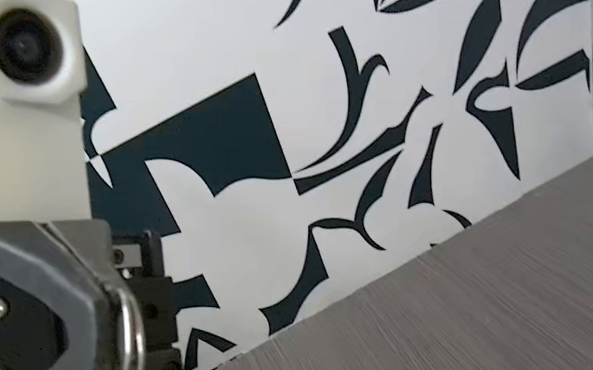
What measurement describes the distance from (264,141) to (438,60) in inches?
9.99

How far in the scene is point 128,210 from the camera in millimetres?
640

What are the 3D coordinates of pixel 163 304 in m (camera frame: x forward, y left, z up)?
(0.200, 0.055, -0.046)

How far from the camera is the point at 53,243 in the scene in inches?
5.70

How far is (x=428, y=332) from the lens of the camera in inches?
22.95

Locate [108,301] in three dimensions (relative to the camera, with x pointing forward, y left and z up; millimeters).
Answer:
(113, 44, -26)

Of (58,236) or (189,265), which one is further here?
(189,265)

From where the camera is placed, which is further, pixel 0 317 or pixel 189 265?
pixel 189 265

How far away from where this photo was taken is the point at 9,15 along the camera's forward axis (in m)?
0.167

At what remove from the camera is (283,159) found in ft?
2.271

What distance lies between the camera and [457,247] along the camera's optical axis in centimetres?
70.1

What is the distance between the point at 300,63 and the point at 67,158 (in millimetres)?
498

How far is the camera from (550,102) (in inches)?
31.51

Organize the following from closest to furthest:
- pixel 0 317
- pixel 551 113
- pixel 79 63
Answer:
pixel 0 317, pixel 79 63, pixel 551 113

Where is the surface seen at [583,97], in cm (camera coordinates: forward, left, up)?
(81.5, -42.0, 11.0)

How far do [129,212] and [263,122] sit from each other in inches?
7.93

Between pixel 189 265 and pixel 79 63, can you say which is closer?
pixel 79 63

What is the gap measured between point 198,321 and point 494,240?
1.381 ft

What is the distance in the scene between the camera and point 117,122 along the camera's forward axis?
23.98 inches

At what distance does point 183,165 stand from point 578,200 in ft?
1.688

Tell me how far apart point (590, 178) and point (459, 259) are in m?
0.216

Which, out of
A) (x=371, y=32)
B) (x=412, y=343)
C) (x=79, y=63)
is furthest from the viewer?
(x=371, y=32)

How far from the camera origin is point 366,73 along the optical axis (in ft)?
2.287
